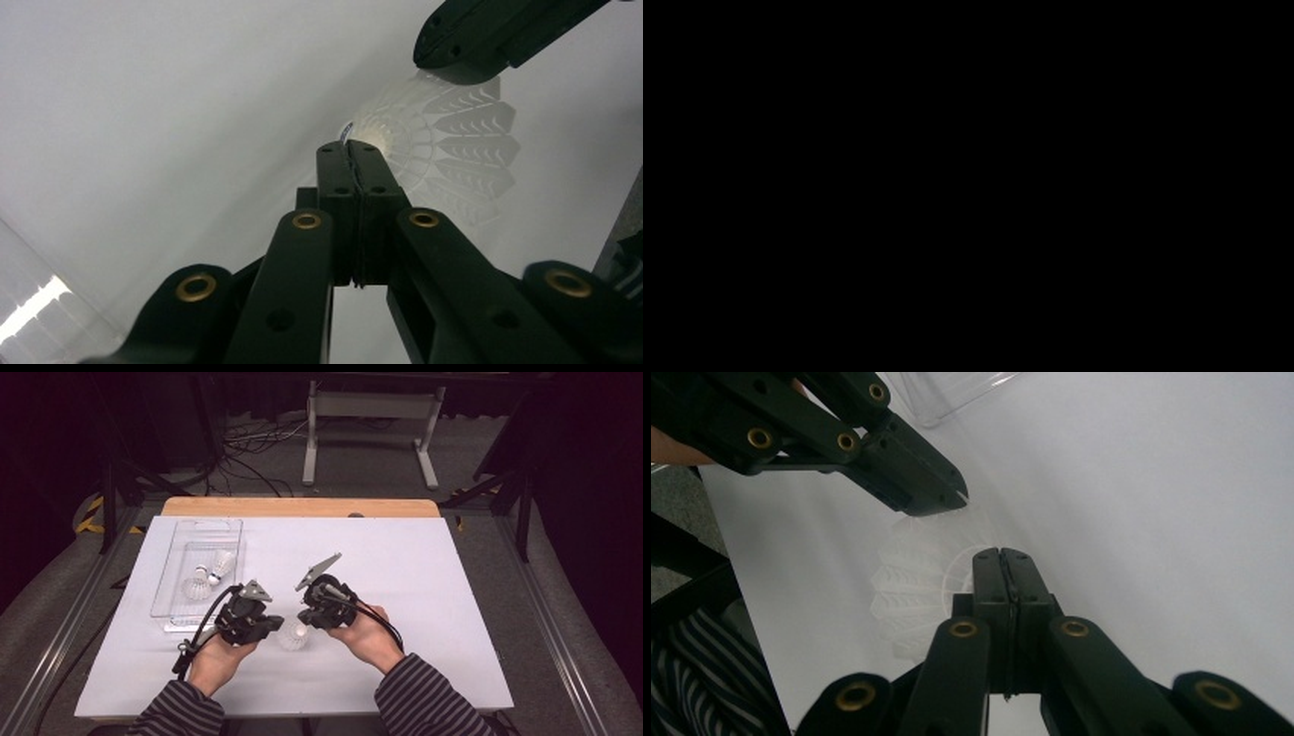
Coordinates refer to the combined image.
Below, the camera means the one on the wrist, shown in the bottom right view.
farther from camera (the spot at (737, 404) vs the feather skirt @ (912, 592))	feather skirt @ (912, 592)
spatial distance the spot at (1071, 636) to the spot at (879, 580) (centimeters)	16
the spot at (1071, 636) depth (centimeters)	7
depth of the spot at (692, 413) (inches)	3
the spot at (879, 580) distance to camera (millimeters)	207
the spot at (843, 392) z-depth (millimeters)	109
